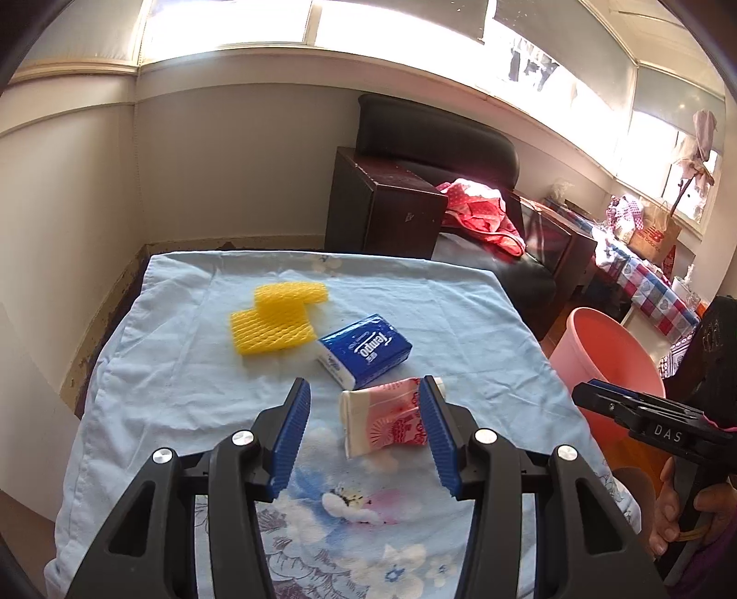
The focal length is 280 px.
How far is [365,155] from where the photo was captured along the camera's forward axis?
3.074ft

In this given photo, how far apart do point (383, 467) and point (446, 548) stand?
0.08 meters

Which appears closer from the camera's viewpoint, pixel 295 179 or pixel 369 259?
pixel 369 259

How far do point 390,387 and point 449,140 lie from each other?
116.6 centimetres

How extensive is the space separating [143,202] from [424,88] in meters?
1.38

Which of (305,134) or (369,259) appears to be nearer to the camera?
(369,259)

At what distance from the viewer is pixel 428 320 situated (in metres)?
0.34

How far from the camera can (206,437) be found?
0.18 meters

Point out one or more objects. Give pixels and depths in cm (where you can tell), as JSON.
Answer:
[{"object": "blue Tempo tissue pack", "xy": [366, 348], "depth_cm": 24.8}, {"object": "pink bucket", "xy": [599, 350], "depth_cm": 38.7}, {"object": "light blue cloth", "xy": [193, 368], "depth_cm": 22.4}, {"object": "checked table", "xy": [653, 285]}, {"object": "yellow foam net", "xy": [276, 317]}, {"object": "crushed pink-and-white paper cup", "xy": [384, 422], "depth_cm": 19.2}]

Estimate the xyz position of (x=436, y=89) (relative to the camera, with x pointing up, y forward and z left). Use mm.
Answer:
(996, 949, -316)

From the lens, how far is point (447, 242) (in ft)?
2.74

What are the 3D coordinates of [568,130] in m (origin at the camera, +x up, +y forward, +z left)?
(1.210, 1.223, -1.338)

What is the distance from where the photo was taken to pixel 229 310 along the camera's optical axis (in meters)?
0.29

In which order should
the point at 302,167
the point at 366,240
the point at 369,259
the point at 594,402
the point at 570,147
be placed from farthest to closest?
the point at 570,147
the point at 302,167
the point at 366,240
the point at 369,259
the point at 594,402

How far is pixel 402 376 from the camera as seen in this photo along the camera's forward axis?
10.50 inches

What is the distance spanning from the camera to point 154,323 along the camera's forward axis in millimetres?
245

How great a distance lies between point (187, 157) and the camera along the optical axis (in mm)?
904

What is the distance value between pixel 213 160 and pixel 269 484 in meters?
1.30
